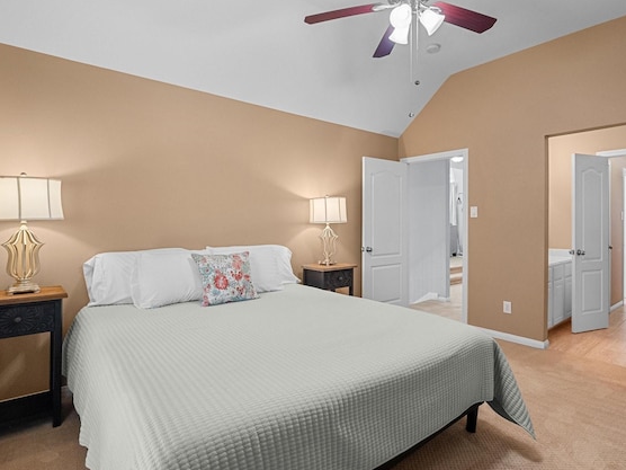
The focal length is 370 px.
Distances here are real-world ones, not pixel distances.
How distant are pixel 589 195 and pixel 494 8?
7.87 feet

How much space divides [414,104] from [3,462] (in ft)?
15.9

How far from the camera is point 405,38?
7.65ft

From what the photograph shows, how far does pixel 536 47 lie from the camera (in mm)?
3628

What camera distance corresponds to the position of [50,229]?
255cm

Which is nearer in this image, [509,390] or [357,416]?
[357,416]

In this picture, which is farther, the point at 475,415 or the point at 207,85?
the point at 207,85

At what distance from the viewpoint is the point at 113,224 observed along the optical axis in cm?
281

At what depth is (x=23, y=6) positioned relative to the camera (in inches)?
88.4

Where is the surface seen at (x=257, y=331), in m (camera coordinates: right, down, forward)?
(-0.30, 0.51, 1.95)

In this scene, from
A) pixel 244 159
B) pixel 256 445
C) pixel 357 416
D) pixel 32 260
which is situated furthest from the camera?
pixel 244 159

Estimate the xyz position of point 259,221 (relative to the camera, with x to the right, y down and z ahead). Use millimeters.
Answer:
(-544, -138, 3681)

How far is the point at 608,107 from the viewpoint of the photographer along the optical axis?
3.22 meters

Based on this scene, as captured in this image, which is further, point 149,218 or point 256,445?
point 149,218

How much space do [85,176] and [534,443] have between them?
341 cm

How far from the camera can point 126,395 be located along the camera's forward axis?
1.26 meters

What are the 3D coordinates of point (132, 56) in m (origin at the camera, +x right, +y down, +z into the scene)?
(-1.39, -1.36, 2.75)

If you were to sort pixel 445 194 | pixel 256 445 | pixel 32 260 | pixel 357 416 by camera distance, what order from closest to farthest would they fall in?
pixel 256 445 < pixel 357 416 < pixel 32 260 < pixel 445 194

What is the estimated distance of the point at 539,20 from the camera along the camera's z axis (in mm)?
3264

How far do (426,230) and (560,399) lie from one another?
11.3ft

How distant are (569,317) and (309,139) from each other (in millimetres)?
3874

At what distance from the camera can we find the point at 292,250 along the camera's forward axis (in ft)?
13.0

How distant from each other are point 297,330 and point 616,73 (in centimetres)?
351
